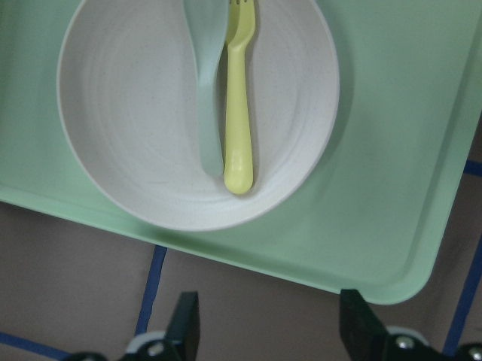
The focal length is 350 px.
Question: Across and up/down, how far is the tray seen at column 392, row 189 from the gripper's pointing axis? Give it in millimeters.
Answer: Shift 101 mm right and 41 mm up.

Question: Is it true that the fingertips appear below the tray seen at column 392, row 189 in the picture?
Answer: Yes.

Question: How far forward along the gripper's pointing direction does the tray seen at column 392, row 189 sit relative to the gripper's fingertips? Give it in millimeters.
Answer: 113 mm or so.

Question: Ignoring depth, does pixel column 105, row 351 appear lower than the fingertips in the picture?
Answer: Yes.

